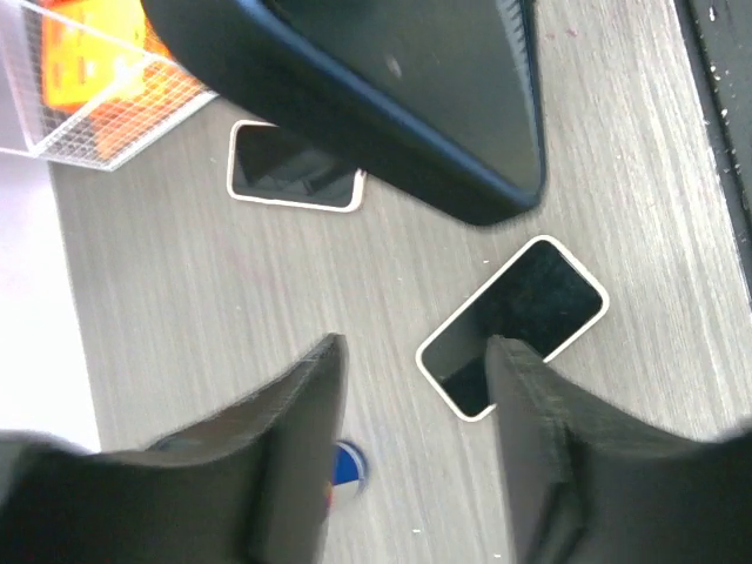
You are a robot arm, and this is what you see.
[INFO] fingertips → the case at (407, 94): 4 inches
